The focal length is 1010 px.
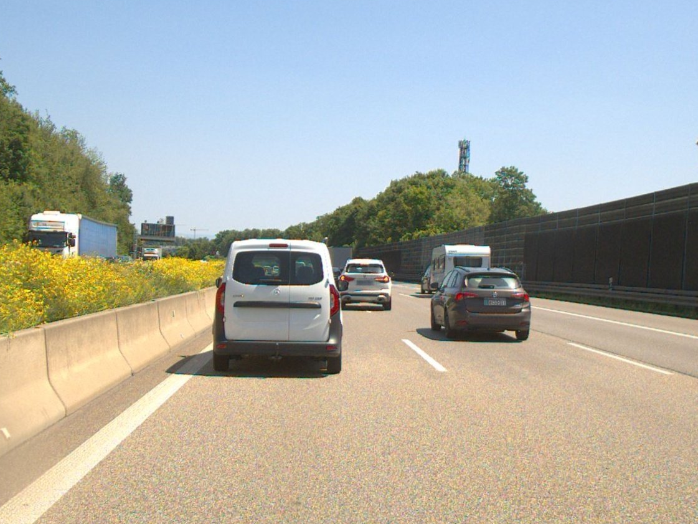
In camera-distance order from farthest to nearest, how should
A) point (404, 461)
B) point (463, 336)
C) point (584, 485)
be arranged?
point (463, 336)
point (404, 461)
point (584, 485)

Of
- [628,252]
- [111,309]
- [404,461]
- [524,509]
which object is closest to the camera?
[524,509]

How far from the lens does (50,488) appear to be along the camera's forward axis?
262 inches

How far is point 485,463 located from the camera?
25.7 feet

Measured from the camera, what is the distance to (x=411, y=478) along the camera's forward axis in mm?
7144

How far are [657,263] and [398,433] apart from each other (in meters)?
37.7

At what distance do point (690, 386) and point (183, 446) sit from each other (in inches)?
301

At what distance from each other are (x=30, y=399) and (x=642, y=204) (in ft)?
137

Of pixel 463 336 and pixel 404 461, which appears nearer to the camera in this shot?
pixel 404 461

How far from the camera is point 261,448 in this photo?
27.1ft

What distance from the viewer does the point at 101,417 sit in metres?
9.58

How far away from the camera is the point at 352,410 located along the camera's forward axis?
10.5m

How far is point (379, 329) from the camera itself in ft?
77.6

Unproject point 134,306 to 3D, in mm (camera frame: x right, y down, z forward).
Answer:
(-3092, 605, 14429)

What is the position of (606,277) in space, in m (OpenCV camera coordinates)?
(13.08, 0.76, 51.42)

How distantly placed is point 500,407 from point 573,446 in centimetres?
231

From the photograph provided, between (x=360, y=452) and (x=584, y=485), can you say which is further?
(x=360, y=452)

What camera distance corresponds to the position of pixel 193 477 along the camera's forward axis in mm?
7101

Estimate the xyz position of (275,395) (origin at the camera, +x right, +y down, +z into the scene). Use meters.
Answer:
(-0.84, 1.45, 11.42)

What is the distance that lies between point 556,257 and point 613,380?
156ft

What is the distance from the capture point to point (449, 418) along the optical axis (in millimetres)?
10025

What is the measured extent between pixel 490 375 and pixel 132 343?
4.99 meters

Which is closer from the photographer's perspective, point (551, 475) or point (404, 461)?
point (551, 475)
